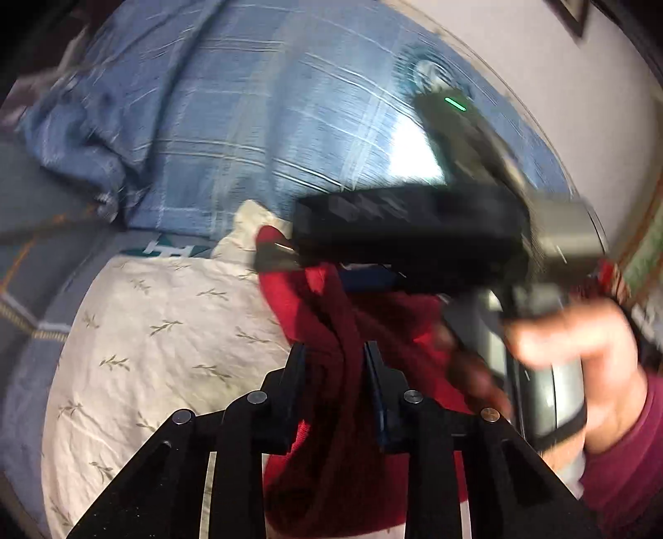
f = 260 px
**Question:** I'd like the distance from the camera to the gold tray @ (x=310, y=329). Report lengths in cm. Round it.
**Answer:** I can't spot any gold tray.

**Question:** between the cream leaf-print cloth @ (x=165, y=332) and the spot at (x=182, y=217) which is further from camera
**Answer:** the spot at (x=182, y=217)

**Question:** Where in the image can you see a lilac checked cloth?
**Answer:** I can't answer that: there isn't a lilac checked cloth in the photo.

